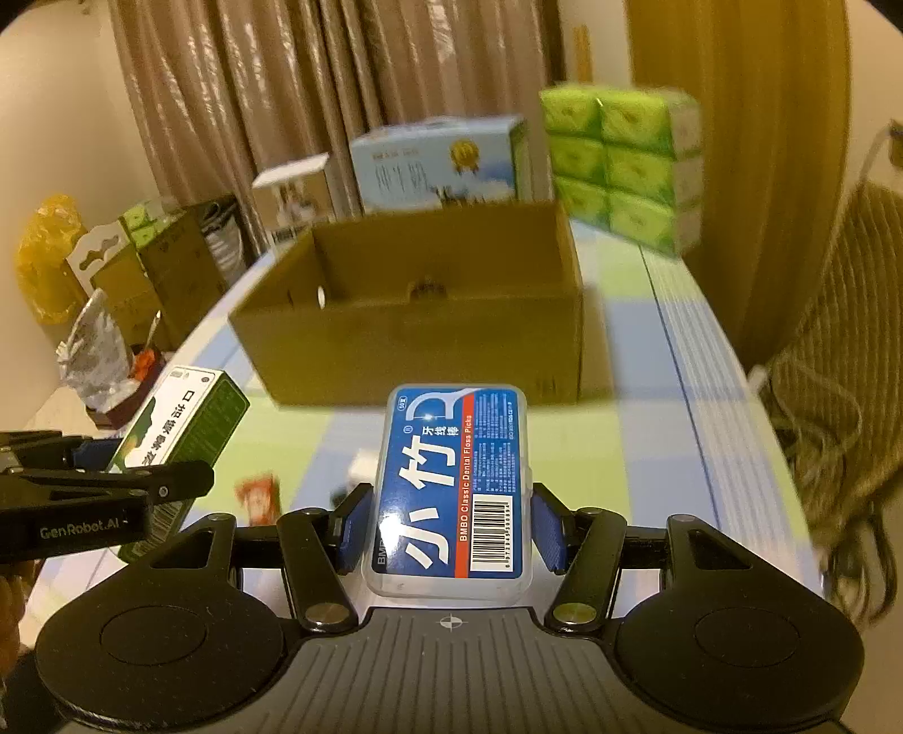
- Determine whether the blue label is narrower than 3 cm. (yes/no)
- No
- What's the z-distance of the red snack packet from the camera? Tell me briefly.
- Around 34.6 cm.
